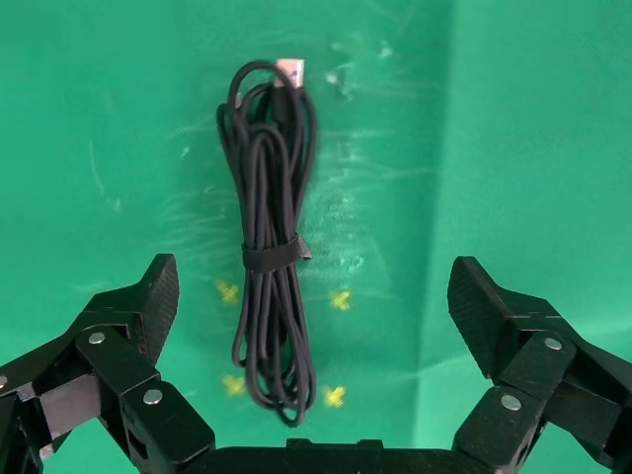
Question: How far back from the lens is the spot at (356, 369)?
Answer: 24.8 centimetres

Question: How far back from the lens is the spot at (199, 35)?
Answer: 20.8 centimetres

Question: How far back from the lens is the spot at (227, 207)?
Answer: 22.8 centimetres

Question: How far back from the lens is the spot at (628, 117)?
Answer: 21.1 centimetres

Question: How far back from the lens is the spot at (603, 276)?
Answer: 23.0 centimetres

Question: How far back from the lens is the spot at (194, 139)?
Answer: 22.0 centimetres

